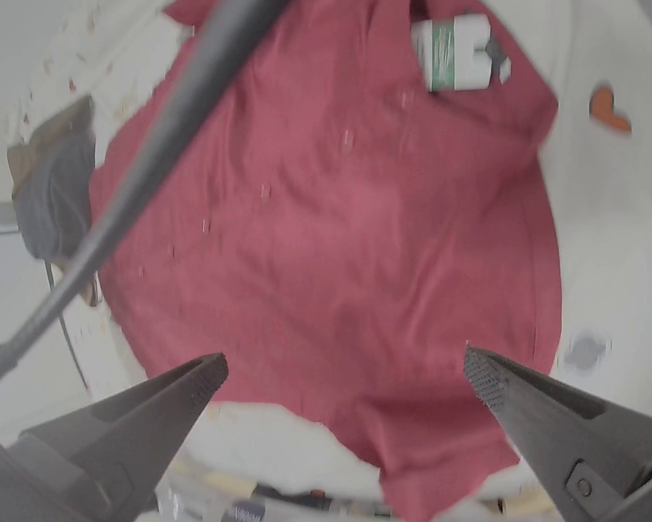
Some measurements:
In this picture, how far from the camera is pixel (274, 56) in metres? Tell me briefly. Roughly 0.210m.
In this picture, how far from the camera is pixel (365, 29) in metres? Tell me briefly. Roughly 0.167m.
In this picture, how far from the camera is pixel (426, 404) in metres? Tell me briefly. Roughly 0.208m.
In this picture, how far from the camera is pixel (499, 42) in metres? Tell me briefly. Roughly 0.119m.
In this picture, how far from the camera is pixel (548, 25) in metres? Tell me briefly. Roughly 0.112m.
